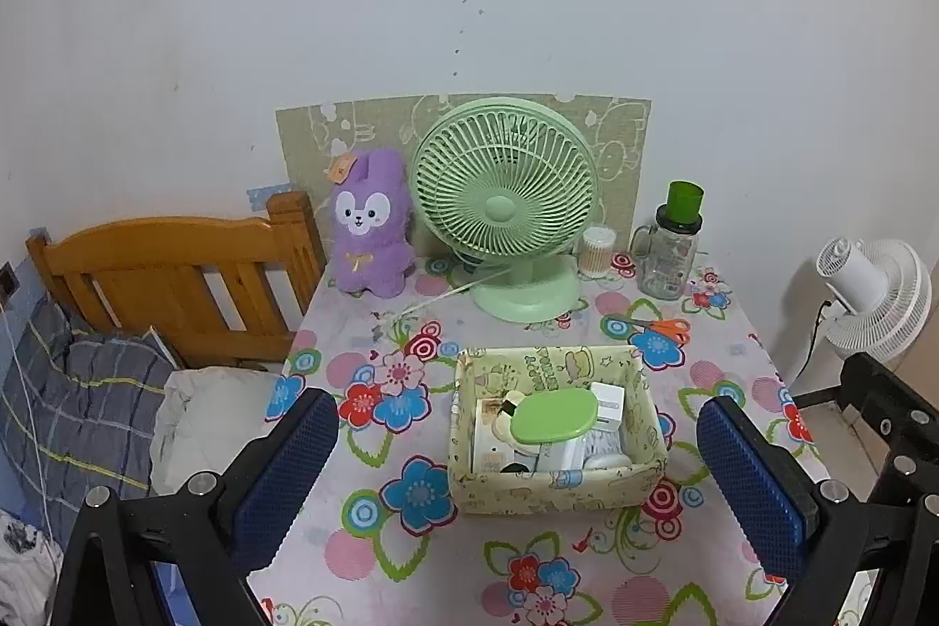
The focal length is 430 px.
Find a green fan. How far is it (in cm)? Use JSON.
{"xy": [503, 174], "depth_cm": 44.8}
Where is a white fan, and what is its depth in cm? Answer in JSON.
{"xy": [879, 279], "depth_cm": 64.8}
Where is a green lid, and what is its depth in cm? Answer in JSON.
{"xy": [550, 416], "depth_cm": 43.0}
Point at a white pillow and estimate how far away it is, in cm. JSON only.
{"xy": [210, 413], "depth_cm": 52.1}
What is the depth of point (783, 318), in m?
0.954
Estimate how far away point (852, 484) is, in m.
1.003
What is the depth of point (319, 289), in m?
0.687
